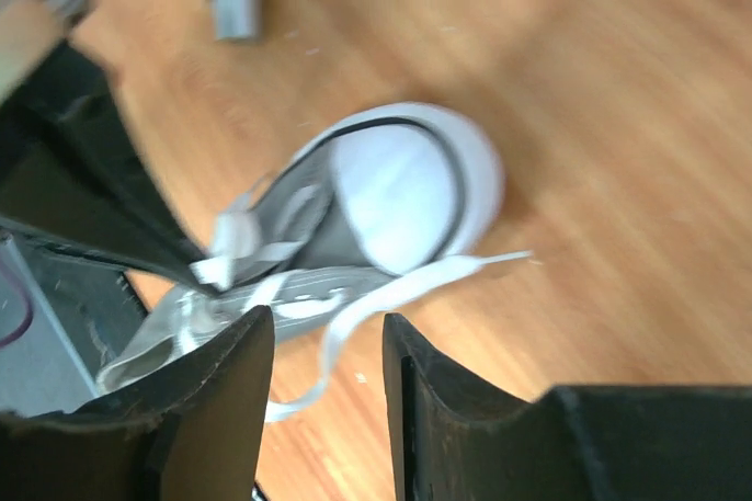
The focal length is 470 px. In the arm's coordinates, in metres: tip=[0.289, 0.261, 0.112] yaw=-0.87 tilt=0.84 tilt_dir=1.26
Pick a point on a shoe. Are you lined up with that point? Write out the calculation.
Shoe: at (354, 236)
Spot straight below the gripper: (402, 280)
Error right in the image ≈ -0.021 m
Error up in the image ≈ 0.017 m
Image right, in the arm's axes = (cos(yaw), sin(yaw)) = (cos(-0.87), sin(-0.87)) = (0.645, -0.764)
Image up, in the arm's axes = (-sin(yaw), cos(yaw)) = (0.764, 0.645)
Move = error right × image right + error up × image up = -0.021 × (0.645, -0.764) + 0.017 × (0.764, 0.645) = (-0.001, 0.027) m
New position = tip + move = (0.289, 0.261) + (-0.001, 0.027) = (0.288, 0.288) m
Length of the move = √((-0.001)² + 0.027²) = 0.027 m
Lined up (within 0.02 m)? 0.027 ≥ 0.02, so no
